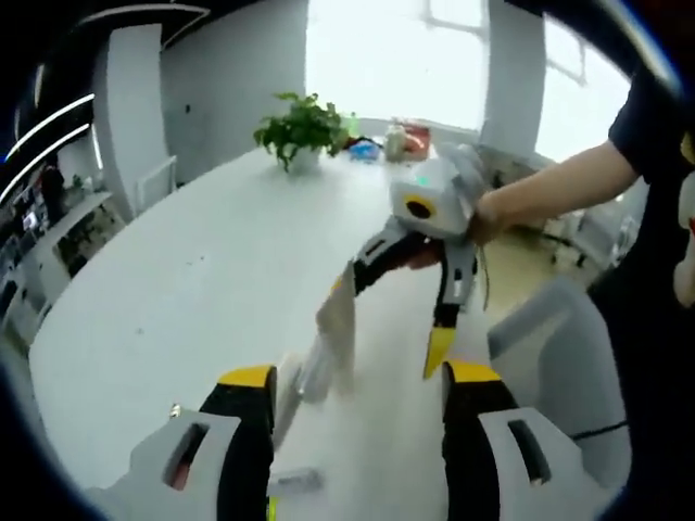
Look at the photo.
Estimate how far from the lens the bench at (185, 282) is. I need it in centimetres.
Maybe 39.0 centimetres.
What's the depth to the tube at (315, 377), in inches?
10.0 inches or so.
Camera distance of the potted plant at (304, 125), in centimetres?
About 73.1 centimetres.
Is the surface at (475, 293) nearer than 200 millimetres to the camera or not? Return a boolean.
False
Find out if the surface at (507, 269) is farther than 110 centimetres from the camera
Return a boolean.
True
